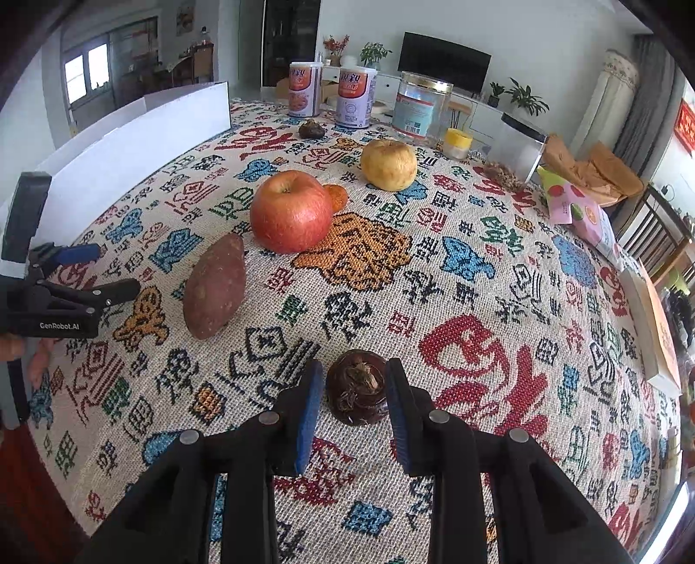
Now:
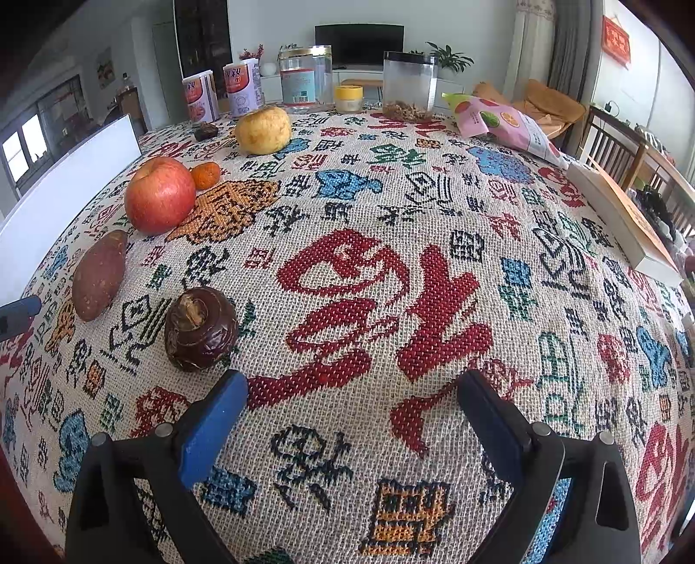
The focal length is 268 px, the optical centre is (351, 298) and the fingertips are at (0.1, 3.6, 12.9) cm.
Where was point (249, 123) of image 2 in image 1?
[383, 156]
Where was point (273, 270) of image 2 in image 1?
[415, 341]
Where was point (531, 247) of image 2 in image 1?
[585, 360]
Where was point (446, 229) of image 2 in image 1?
[538, 336]
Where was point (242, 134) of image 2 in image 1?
[371, 164]
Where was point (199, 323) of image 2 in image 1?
[376, 389]
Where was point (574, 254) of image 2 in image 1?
[610, 368]
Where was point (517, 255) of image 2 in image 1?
[575, 364]
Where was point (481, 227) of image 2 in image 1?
[560, 339]
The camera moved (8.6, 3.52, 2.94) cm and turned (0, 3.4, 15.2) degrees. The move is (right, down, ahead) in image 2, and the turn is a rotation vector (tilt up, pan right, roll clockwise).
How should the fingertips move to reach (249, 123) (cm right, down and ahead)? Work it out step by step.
Same point in image 1: (383, 156)
Lens distortion: too large to triangulate
Estimated depth ≈ 22.3 cm
Right of the camera ≈ -10.7 cm
Down from the camera ≈ -18.5 cm
Offset = (right, down, depth) − fingertips = (-10.7, -18.5, 22.3) − (0.1, 3.6, 12.9) = (-10.8, -22.1, 9.4) cm
If I closed now, would that point be between the fingertips? no
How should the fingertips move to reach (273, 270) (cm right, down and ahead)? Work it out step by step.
Same point in image 1: (415, 341)
Lens distortion: small
With the camera's turn undone = (415, 341) rotated by (0, -3.4, -15.2) degrees = (407, 324)
Shift in x = 407 − 273 = 134 px
Pixels from centre = 407 − 351 = 56 px
Depth = (focal length × move right − pixels from centre × move ahead) / shift = (268 × 8.6 − 56 × 2.94) / 134 = (2304.8 − 164.64) / 134 = 2140.16 / 134 = 16.0 cm
Right of the camera ≈ -4.9 cm
Down from the camera ≈ -1.7 cm
Offset = (right, down, depth) − fingertips = (-4.9, -1.7, 16.0) − (0.1, 3.6, 12.9) = (-5.0, -5.3, 3.1) cm
If I closed now, would that point be between the fingertips? no
